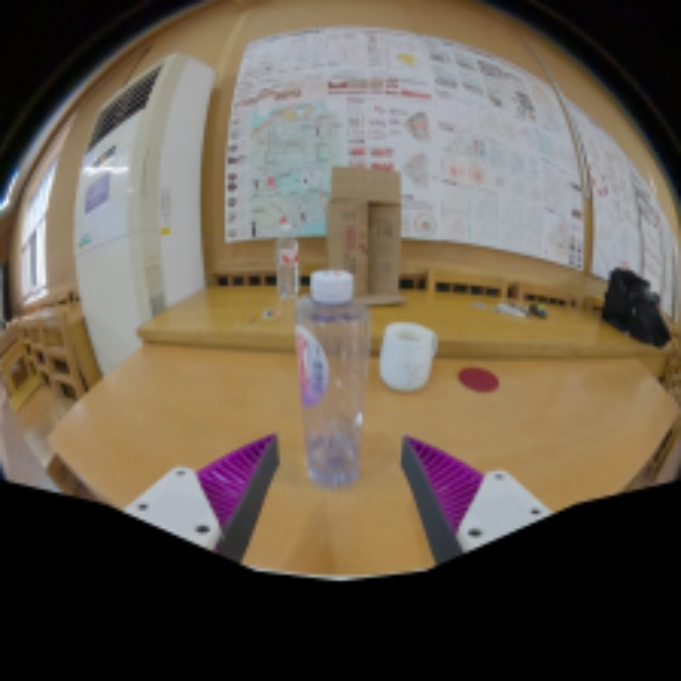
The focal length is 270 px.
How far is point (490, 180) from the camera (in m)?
0.775
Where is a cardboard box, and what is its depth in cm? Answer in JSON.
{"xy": [366, 208], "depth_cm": 69.3}
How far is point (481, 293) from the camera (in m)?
0.960
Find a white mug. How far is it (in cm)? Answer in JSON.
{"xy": [408, 351], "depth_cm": 41.2}
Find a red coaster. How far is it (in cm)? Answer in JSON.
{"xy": [475, 378], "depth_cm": 48.1}
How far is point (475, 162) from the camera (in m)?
0.754
